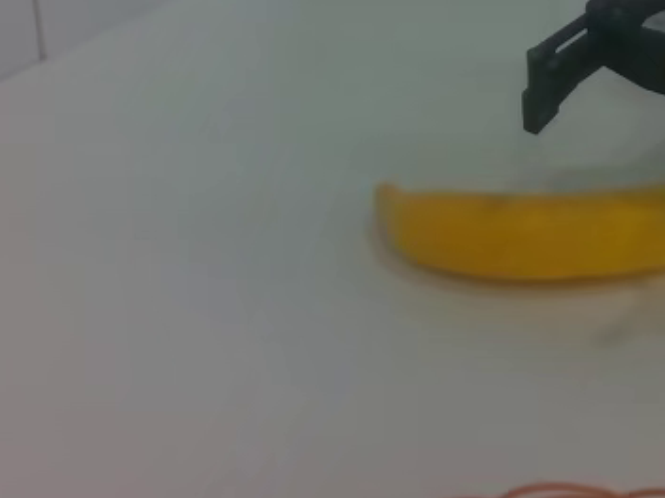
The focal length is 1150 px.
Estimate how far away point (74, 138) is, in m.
0.633
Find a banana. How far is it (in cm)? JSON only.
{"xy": [635, 231], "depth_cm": 48.7}
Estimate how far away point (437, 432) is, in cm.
39.8
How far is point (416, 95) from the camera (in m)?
0.697
